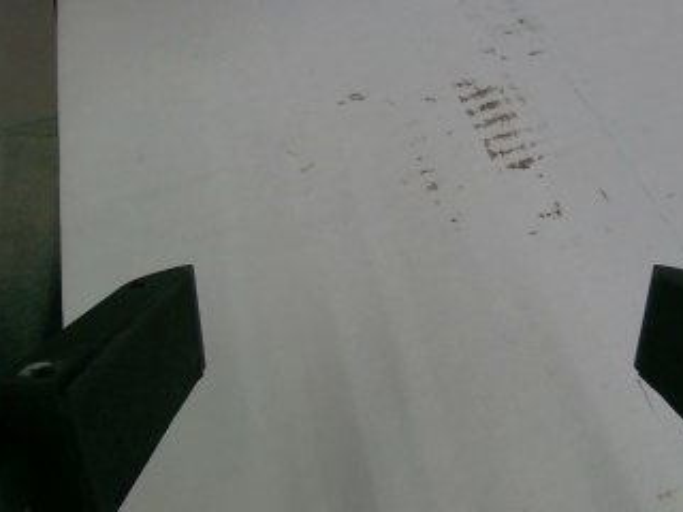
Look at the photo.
Prompt: Depth check: is point (235, 30) in front of point (214, 246) from the camera's point of view? Answer yes or no.
Response: no

Prompt: Which has the larger depth value, point (423, 88) or point (255, 203)?
Response: Point (423, 88) is farther.

Prompt: What's the spatial distance between point (430, 350) and point (255, 203) in metres?
Response: 0.114 metres

Prompt: is point (316, 52) further away than 0.2 metres from cam
Answer yes or no.
Response: yes

Prompt: At what distance from the camera does point (679, 246) appear in metres?
Response: 0.230 metres or so.

